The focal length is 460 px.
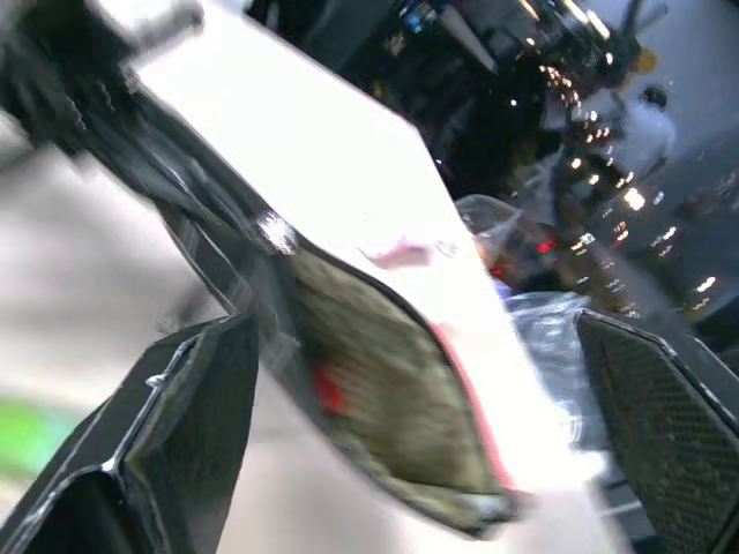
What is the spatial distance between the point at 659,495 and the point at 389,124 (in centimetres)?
77.8

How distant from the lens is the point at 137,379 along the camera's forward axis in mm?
66

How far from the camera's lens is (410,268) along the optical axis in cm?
50.3

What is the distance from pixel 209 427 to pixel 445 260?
19.91 inches

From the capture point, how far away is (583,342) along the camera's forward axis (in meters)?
0.10

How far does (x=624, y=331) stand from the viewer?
3.25 inches

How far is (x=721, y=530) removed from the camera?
0.207 feet

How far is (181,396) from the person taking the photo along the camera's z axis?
0.06 meters

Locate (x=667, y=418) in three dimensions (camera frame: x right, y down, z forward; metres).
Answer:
(0.047, 0.022, 0.070)

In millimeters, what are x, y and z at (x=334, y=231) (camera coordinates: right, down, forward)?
(-32, -46, 452)

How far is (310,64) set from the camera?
28.50 inches

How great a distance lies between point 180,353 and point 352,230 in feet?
1.30

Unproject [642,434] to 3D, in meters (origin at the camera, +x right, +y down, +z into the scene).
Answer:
(0.048, 0.027, 0.078)

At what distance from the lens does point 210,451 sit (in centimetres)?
7.1

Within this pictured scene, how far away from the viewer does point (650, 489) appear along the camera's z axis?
2.99 inches
